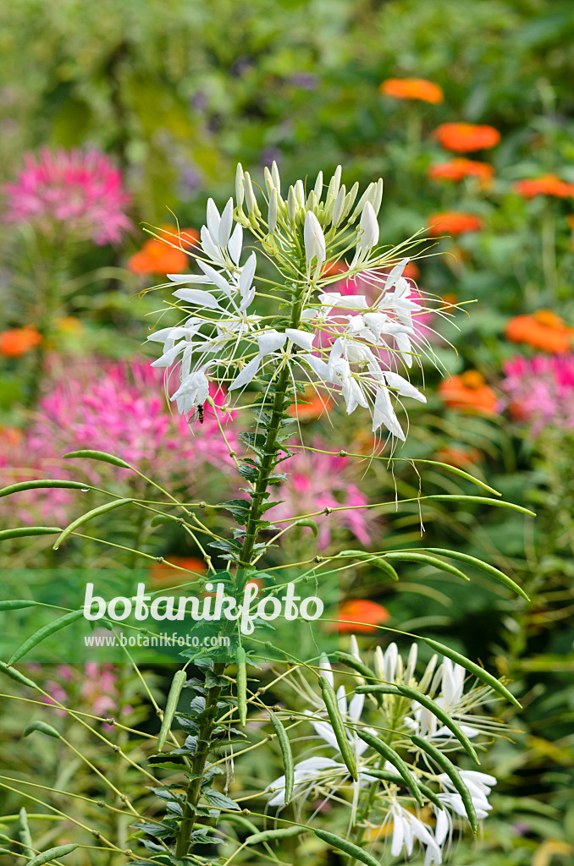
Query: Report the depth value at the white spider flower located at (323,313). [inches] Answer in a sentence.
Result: Seen from the camera, the white spider flower located at (323,313) lies at a depth of 21 in.
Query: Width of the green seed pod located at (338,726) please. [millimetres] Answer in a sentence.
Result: The green seed pod located at (338,726) is roughly 6 mm across.
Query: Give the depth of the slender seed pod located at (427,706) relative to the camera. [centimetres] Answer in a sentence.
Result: The slender seed pod located at (427,706) has a depth from the camera of 49 cm.
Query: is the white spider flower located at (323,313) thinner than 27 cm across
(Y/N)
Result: Y
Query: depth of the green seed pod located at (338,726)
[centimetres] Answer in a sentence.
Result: In this image, the depth of the green seed pod located at (338,726) is roughly 47 cm.
